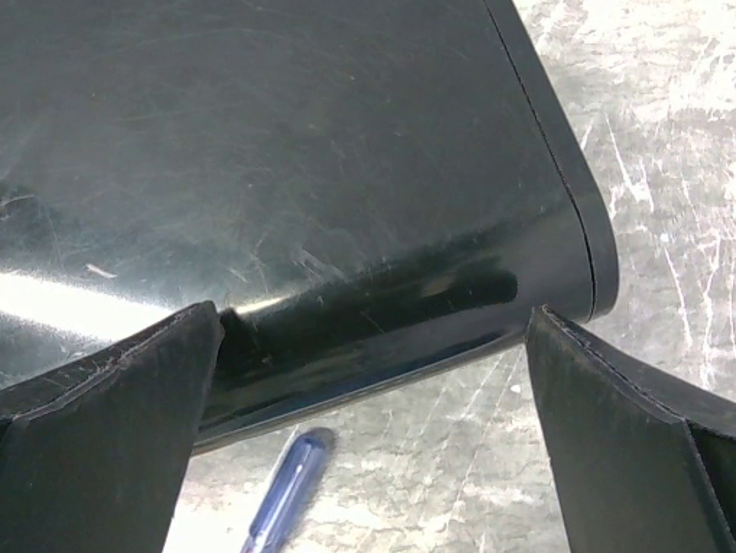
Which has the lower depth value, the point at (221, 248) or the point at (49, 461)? The point at (49, 461) is in front.
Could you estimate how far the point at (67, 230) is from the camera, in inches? Around 6.5 inches.
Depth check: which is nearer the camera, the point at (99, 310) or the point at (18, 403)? The point at (18, 403) is the nearer one.
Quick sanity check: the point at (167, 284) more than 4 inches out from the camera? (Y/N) Y
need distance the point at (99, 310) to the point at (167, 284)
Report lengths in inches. They're about 0.8 inches apart.
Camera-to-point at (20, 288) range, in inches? 6.4 inches from the camera.
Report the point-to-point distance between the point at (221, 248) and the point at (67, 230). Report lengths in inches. Somewhere around 1.8 inches.
